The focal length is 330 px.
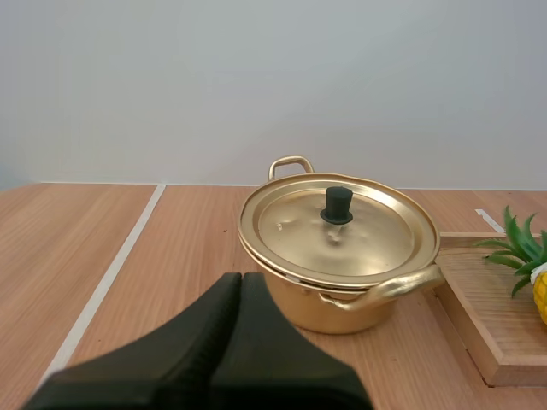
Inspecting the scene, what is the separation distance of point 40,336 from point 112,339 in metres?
0.057

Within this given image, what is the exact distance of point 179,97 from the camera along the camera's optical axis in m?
0.429

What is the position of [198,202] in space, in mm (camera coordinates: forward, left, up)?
(452, 109, 1)

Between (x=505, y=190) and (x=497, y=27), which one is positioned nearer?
(x=497, y=27)

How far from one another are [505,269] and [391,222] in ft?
0.485

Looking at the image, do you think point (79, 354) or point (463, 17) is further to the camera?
point (463, 17)

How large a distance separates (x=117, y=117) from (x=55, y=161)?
121 millimetres

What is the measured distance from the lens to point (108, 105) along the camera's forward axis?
431mm

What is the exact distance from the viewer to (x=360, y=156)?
1.566ft

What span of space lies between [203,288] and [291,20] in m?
0.315

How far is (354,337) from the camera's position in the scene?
27.1 cm

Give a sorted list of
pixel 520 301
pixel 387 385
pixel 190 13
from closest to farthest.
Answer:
pixel 387 385, pixel 520 301, pixel 190 13

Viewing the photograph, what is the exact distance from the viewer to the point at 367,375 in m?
0.243

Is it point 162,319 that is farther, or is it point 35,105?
point 35,105

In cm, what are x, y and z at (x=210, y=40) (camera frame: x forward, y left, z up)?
(39.4, 8.2, 19.4)

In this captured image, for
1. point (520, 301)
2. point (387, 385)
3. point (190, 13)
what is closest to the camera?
point (387, 385)

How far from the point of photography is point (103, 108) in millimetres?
432

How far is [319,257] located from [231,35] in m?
0.293

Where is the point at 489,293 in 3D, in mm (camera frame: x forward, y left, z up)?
(305, -195, -84)

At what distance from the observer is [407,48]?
0.403 metres

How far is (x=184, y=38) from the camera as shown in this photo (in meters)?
0.392

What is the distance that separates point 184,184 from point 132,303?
23.0cm

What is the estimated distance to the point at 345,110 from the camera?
44.2cm
